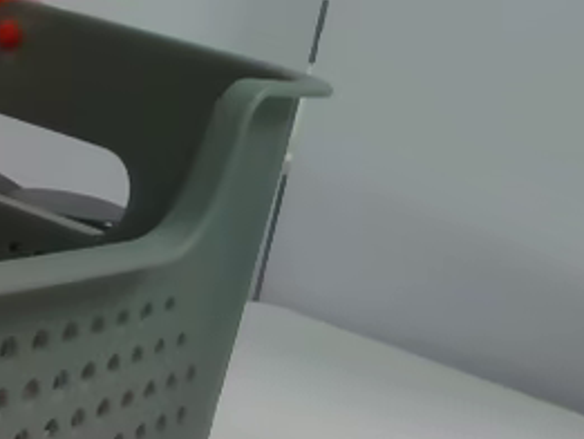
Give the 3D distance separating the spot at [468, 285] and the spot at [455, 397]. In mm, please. That's roughly 93 millimetres.
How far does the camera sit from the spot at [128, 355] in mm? The depth is 304 millimetres.
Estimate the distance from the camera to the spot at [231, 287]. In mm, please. 346 millimetres, roughly.
